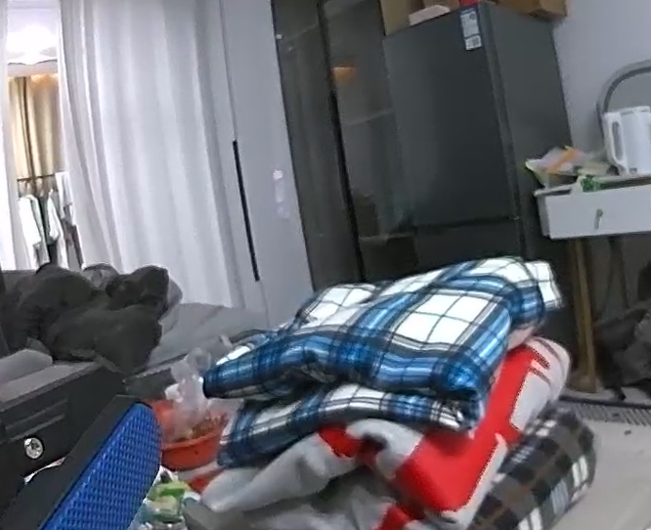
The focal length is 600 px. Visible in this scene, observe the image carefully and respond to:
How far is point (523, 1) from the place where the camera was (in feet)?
6.828

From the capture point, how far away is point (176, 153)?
3.173m

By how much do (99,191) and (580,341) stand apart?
232.5cm

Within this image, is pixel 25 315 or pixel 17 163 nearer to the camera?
pixel 25 315

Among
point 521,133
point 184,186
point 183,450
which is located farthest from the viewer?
point 184,186

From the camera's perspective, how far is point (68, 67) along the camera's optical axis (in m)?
2.789

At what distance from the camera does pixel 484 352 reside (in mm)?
360

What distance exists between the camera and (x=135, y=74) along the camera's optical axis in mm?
3033

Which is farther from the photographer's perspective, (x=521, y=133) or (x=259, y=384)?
(x=521, y=133)

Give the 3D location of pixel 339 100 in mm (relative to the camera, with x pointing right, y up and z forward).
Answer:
(53, 710, 2554)

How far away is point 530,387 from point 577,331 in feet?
5.452

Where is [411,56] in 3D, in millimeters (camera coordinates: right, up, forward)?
(304, 768, 2120)

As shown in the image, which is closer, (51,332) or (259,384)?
(259,384)

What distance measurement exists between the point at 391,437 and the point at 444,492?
4.8cm

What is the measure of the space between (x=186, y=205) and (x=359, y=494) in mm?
2938

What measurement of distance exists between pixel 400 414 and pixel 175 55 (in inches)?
126.76

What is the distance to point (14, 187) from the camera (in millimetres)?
2644

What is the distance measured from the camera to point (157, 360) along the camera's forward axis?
1493 millimetres

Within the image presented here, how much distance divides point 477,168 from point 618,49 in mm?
744

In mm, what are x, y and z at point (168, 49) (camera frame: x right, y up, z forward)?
(-908, 1183, 3164)

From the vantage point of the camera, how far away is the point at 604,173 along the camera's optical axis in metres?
1.702

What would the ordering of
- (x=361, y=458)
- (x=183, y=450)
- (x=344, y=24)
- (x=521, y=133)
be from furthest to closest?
(x=344, y=24)
(x=521, y=133)
(x=183, y=450)
(x=361, y=458)

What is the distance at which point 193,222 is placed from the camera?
3210 mm
